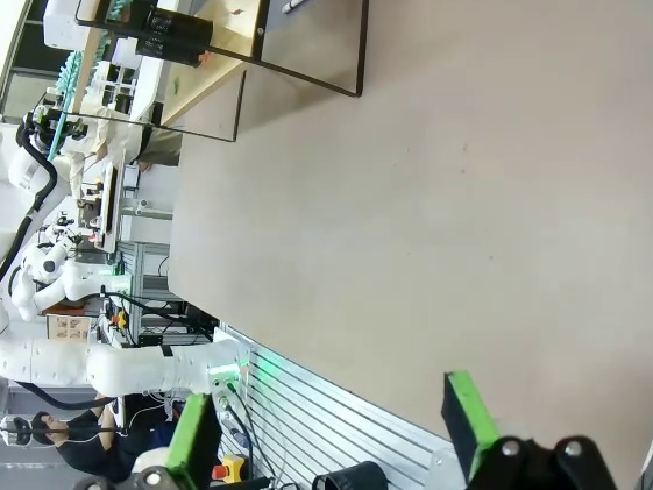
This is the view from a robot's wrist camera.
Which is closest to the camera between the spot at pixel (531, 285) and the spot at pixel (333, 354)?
spot at pixel (531, 285)

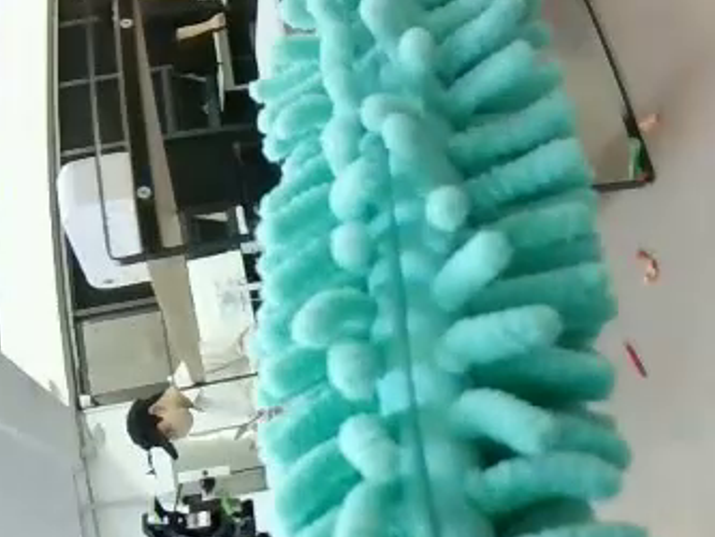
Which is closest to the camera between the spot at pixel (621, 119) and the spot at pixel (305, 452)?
spot at pixel (305, 452)

